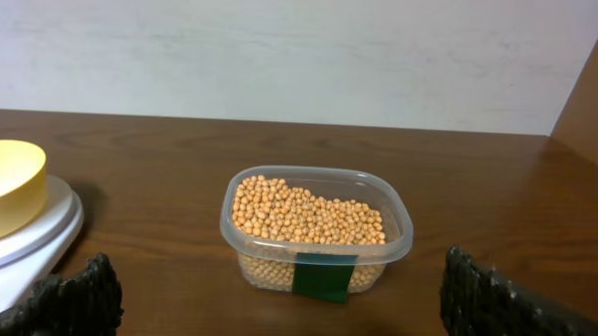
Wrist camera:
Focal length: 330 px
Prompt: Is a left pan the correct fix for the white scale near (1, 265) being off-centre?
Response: Yes

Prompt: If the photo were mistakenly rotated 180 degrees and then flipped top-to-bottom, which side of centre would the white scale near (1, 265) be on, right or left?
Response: Right

